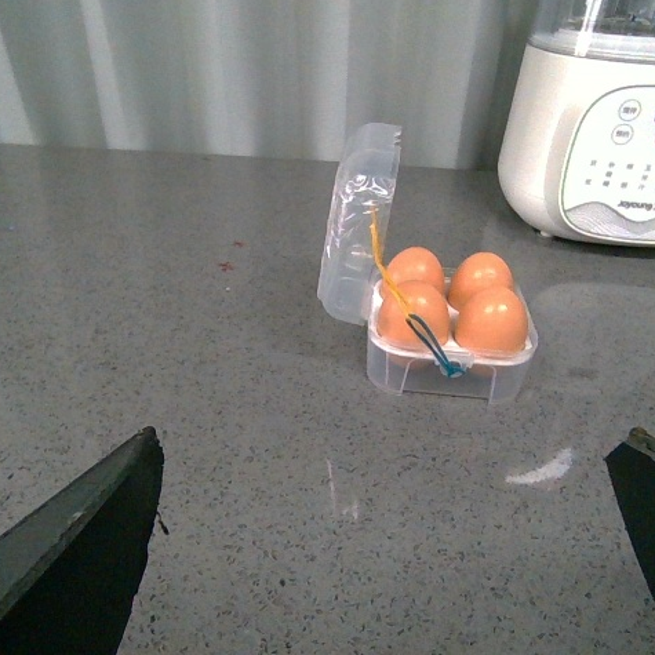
The egg @ (x=483, y=269) right of the gripper? (Y/N)

Y

The egg @ (x=483, y=269) — how far ahead of the fingertips along the approach axis?

approximately 24.4 cm

